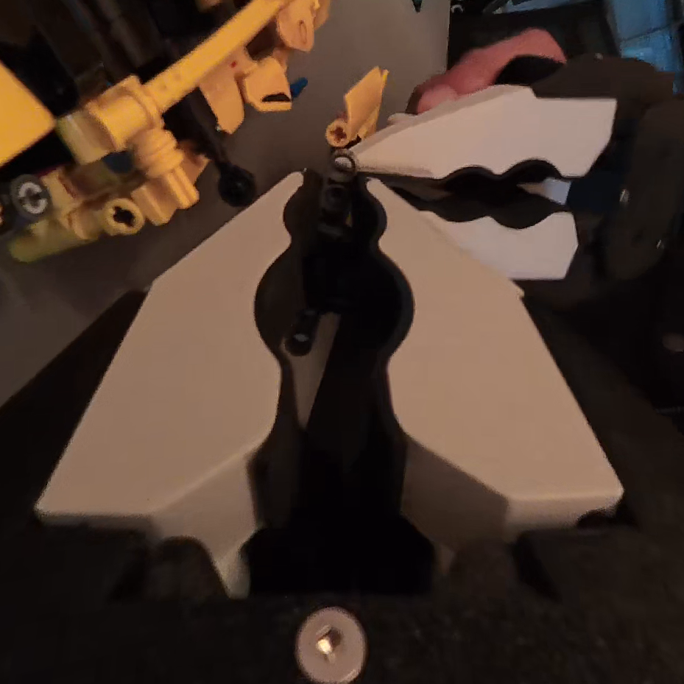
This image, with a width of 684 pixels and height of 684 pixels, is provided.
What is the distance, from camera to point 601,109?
0.590ft

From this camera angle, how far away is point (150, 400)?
0.08 m

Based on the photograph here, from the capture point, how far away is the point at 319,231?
0.450 feet

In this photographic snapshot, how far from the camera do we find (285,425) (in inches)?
3.05

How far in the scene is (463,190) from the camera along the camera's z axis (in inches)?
7.75

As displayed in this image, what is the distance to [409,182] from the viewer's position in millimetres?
157

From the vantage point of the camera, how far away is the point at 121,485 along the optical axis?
71 millimetres

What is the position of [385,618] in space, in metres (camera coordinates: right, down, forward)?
(0.004, 0.023, 0.057)

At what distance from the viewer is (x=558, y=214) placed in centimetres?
19.0

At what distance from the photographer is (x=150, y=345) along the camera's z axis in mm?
86

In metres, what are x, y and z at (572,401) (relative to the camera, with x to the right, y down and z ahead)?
(0.030, 0.007, 0.079)

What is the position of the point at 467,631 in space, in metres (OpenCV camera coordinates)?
(0.011, 0.024, 0.056)
